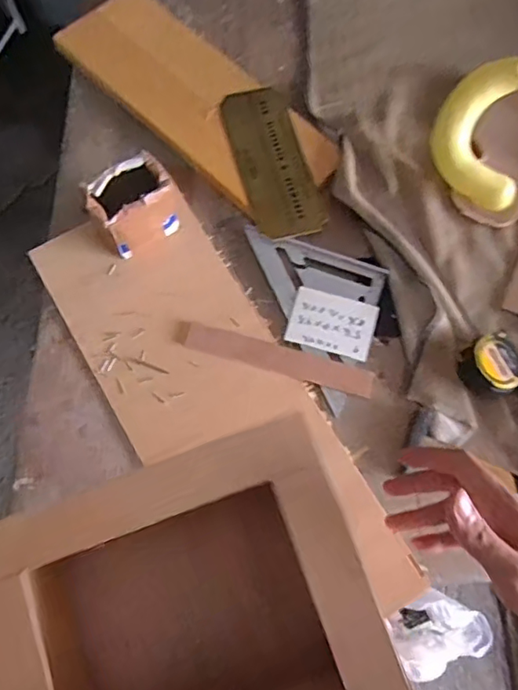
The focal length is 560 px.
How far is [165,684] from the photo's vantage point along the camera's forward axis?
0.454 meters

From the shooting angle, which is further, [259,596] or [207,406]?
[207,406]

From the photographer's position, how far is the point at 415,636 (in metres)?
1.194

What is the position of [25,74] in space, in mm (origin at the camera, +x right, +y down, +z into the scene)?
(-740, -859, 1763)

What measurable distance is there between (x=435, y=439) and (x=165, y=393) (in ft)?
0.988

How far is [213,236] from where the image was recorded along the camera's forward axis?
2.281ft

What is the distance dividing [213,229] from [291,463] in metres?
0.395

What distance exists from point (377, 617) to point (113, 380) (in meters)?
0.385

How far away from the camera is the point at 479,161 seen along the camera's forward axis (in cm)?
67.8

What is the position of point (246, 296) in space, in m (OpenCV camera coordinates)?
(-0.016, -0.058, 0.668)

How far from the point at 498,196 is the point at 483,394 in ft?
0.810

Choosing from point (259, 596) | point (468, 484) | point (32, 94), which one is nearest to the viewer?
point (468, 484)

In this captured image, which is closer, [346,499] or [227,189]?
[346,499]

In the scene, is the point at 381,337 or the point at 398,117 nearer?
the point at 381,337

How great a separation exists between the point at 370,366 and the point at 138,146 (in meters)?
0.419

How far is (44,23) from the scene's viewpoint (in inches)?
67.94

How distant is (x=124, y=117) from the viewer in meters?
0.753

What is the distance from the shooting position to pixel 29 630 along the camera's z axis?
36.7 centimetres

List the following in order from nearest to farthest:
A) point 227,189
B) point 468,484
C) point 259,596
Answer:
1. point 468,484
2. point 259,596
3. point 227,189

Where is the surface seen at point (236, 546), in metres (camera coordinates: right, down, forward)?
(-0.019, 0.174, 0.485)

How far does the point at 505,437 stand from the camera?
626mm

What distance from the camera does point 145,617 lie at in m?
0.470

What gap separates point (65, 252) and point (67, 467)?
0.844ft
